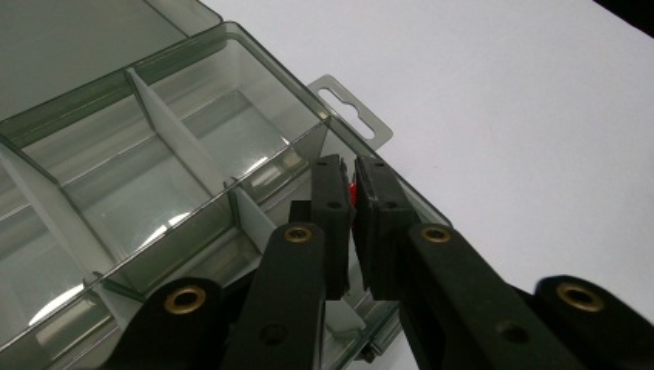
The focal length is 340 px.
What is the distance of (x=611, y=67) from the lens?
254 mm

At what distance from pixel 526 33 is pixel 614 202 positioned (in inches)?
5.54

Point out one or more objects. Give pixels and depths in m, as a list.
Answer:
- grey translucent compartment box (176,171): 0.154 m

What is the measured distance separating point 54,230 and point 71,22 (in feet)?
0.440

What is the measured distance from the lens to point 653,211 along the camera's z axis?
0.197 m

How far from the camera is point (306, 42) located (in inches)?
8.16

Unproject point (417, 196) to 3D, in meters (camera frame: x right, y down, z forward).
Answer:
(0.031, 0.004, 0.114)

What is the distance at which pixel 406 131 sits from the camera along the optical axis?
0.190m

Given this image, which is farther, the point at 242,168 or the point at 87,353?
the point at 242,168

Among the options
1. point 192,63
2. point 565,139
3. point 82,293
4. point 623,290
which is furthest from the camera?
point 565,139

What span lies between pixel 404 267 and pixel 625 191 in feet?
0.678

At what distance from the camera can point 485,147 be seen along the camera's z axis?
0.196 meters

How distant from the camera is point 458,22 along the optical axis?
24.4 cm

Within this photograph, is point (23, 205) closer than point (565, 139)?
Yes

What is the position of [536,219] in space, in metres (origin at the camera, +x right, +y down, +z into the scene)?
(0.113, 0.019, 0.180)

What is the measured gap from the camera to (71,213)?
5.03 inches

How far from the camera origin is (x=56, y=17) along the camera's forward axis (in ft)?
0.564

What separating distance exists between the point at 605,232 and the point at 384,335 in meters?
0.157
